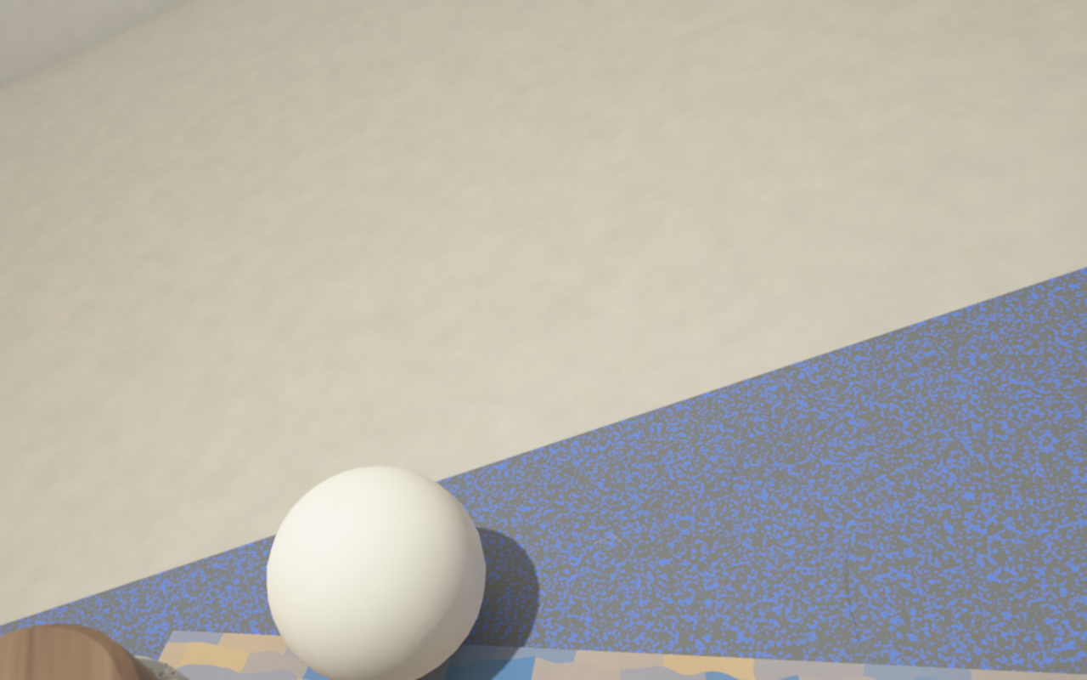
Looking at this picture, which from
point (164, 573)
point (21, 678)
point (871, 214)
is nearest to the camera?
point (21, 678)

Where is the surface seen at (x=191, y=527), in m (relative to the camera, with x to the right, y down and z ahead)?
(-0.502, 0.267, 1.477)

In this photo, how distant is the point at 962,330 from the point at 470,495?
0.599 feet

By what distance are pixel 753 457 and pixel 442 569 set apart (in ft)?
0.38

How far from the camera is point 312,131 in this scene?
87.73 inches

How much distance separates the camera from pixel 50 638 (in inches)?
7.43

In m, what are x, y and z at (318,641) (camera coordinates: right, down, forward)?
(-0.064, 0.085, 0.293)

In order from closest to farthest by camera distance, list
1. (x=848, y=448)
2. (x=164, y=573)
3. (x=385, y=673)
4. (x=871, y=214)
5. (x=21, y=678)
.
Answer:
(x=21, y=678) → (x=385, y=673) → (x=848, y=448) → (x=164, y=573) → (x=871, y=214)

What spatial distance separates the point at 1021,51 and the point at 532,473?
1499mm

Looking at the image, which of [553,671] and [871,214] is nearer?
[553,671]

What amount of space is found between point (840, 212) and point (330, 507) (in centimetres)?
128.9

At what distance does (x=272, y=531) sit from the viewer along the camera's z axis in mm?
1415

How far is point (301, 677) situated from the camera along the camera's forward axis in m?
0.35

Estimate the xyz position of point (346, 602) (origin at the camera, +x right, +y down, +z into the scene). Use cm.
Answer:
(-5.5, 7.3, 28.8)

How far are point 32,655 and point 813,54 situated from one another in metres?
1.77

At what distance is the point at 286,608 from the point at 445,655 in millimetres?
49

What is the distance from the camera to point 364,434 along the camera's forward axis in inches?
58.59

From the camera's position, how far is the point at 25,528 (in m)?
1.61

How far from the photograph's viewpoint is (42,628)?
19.1 centimetres

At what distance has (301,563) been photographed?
294 millimetres

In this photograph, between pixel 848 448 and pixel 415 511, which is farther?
pixel 848 448

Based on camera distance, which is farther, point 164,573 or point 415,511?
point 164,573

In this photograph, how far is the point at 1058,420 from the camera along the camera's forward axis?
31.8 centimetres
